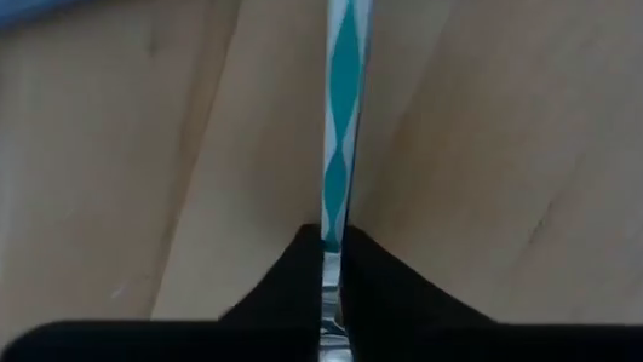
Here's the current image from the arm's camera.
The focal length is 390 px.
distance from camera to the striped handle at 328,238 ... 3.8 in
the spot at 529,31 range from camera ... 3.5 in
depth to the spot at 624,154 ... 3.9 in
